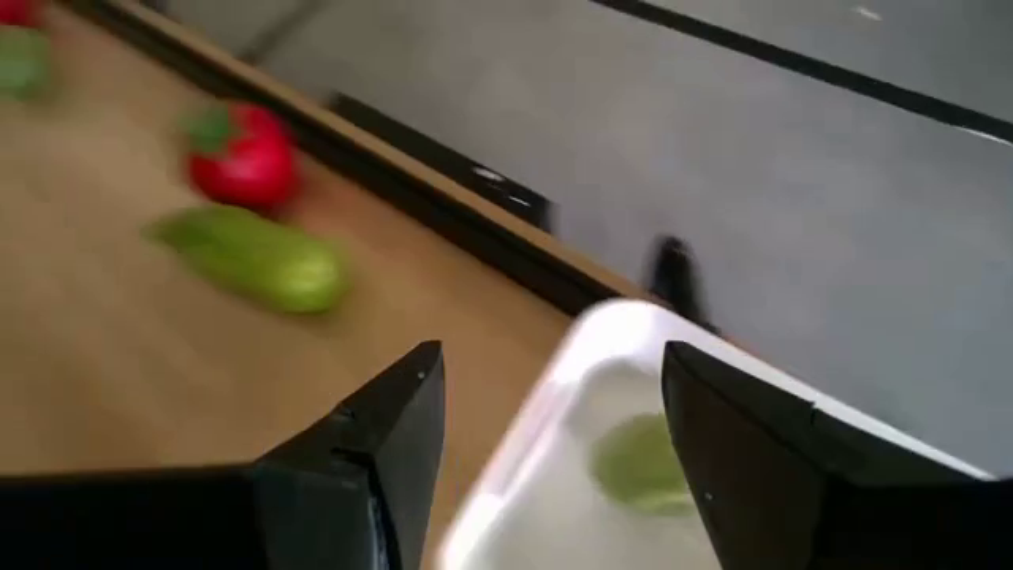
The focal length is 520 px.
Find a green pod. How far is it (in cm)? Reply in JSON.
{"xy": [265, 260], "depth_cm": 28.5}
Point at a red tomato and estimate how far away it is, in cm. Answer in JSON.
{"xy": [241, 159], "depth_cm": 30.8}
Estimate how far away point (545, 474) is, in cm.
24.8
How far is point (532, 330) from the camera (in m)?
0.29
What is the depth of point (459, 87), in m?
1.56
